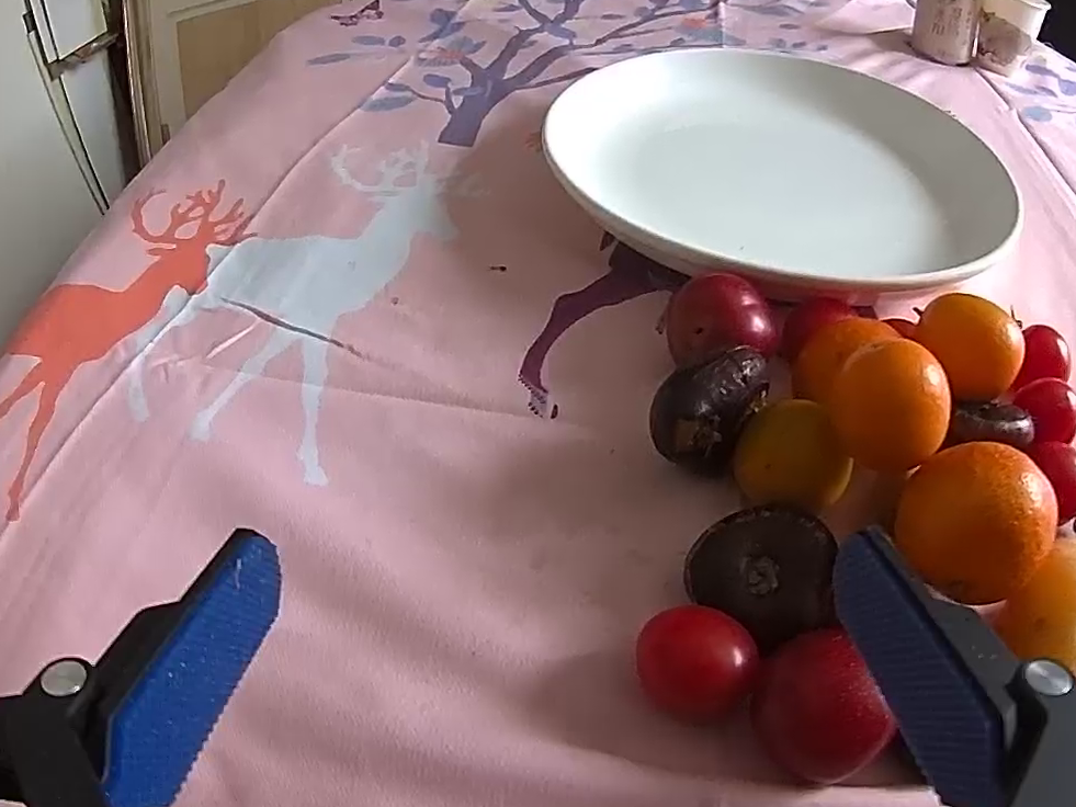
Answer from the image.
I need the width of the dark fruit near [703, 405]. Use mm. About 27 millimeters
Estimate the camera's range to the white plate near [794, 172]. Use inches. About 13.8 inches
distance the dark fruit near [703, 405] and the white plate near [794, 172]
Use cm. About 21.3 centimeters
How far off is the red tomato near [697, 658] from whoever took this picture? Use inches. About 5.9 inches
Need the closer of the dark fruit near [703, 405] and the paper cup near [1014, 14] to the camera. The dark fruit
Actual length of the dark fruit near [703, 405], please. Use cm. About 4.0 centimeters
